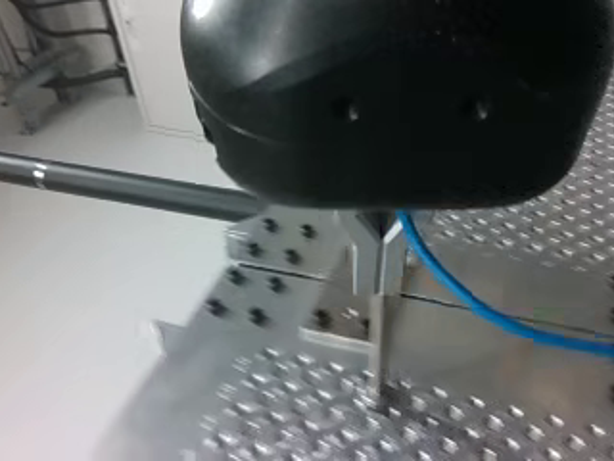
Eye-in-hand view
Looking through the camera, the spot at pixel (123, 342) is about 134 cm away.
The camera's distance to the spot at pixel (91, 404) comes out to 122 cm.
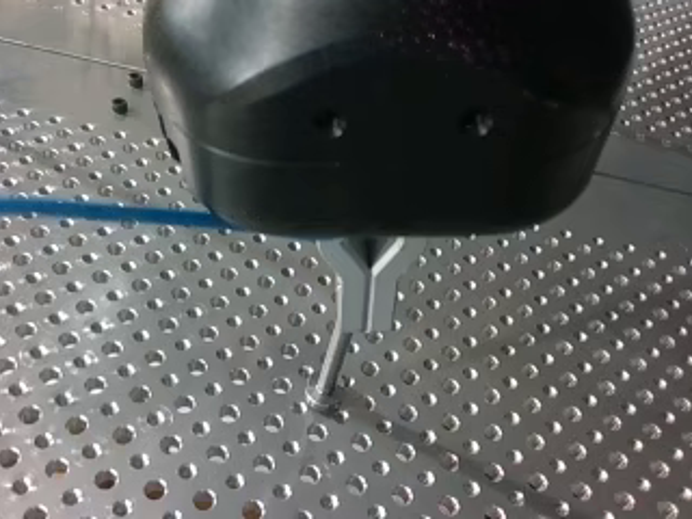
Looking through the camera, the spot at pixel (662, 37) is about 62 cm away.
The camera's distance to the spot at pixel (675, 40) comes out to 62 cm.
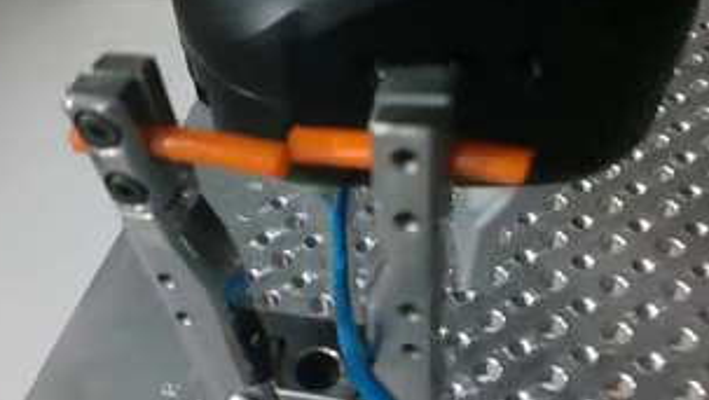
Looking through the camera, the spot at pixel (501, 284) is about 24 cm away.
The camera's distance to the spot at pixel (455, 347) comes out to 23 cm.
